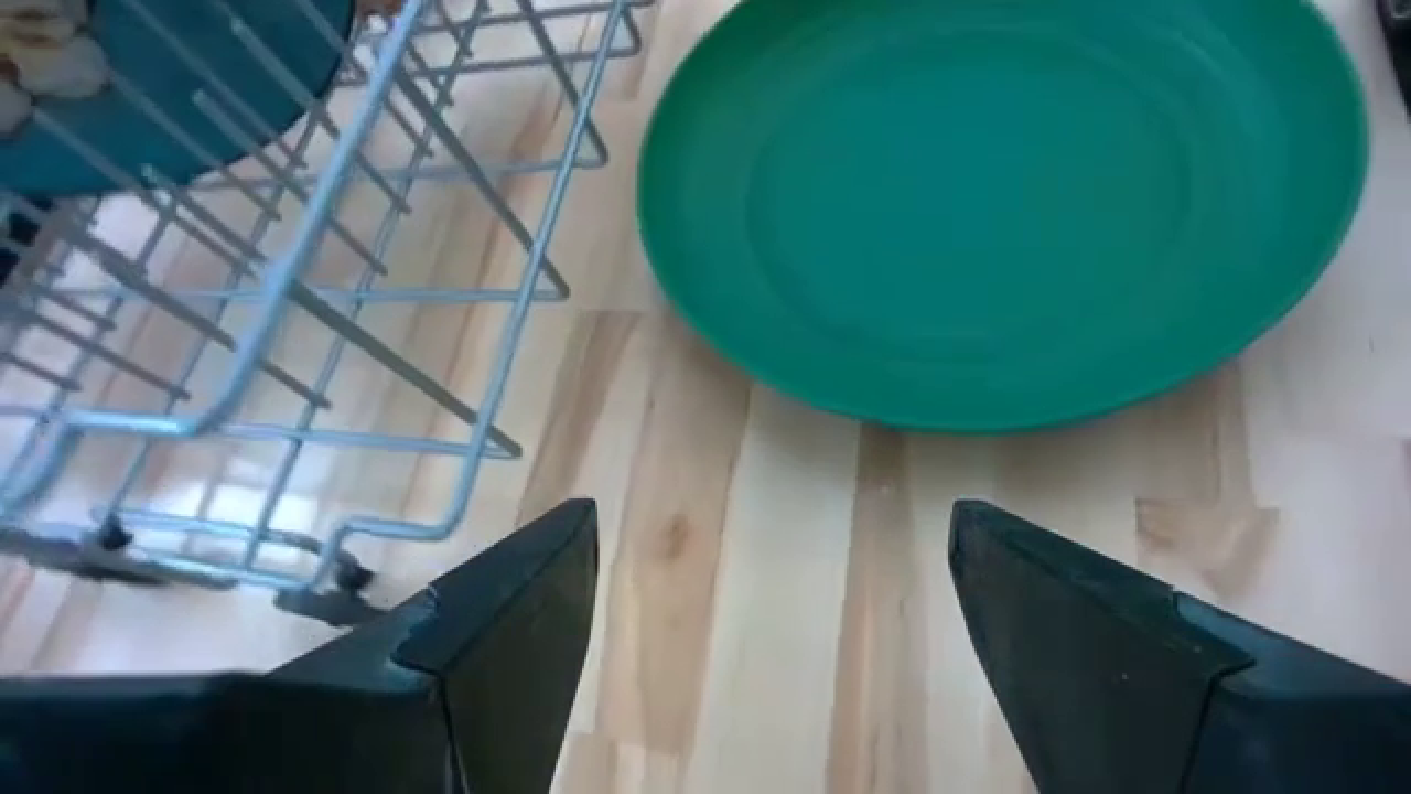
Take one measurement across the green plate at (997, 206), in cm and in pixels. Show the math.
Physical size ≈ 23.9 cm
Opposite edges: (640, 216), (1350, 216)
Size in pixels = 1350 − 640 = 710 px
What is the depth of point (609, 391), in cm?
29.9
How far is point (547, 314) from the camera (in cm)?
32.5
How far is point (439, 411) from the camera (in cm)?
31.7
